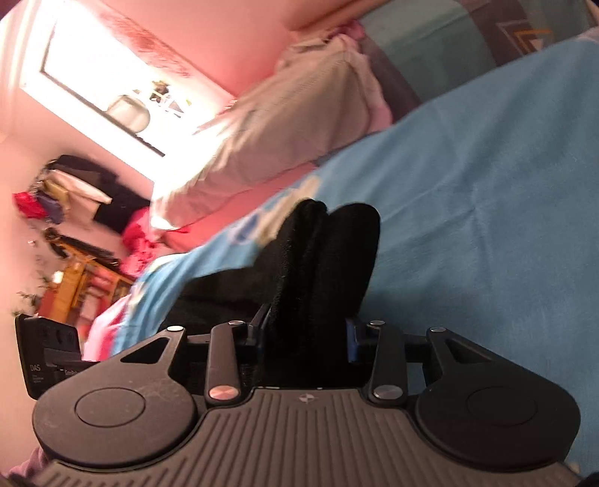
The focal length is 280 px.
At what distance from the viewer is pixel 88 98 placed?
136.8 cm

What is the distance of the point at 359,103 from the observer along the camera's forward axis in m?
0.607

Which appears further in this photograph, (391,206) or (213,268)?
(213,268)

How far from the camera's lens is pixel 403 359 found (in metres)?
0.072

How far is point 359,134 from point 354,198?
1.506ft

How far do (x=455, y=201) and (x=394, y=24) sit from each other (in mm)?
621

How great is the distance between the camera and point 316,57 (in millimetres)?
696

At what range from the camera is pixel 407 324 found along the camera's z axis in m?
0.184

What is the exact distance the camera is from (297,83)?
0.694 meters

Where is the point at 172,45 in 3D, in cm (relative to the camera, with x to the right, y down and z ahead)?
(-67.2, -98.8, 101.5)

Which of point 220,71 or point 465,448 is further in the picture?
point 220,71

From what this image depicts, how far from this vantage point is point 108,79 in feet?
4.399

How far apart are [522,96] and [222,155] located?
2.721 ft

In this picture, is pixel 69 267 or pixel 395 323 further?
pixel 69 267

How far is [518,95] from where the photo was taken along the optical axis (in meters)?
0.182

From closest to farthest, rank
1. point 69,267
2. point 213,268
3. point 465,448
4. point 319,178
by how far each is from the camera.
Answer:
1. point 465,448
2. point 319,178
3. point 213,268
4. point 69,267

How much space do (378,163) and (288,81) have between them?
2.131 ft

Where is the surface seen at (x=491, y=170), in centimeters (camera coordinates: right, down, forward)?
(14.6, -5.9, 18.3)

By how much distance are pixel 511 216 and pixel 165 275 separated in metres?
0.631

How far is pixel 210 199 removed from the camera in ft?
3.028

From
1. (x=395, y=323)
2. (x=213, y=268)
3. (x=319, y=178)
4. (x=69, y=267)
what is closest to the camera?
(x=395, y=323)

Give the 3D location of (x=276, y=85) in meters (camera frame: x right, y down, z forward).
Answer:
(-0.100, -0.518, 0.809)

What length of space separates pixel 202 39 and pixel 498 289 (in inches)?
56.74
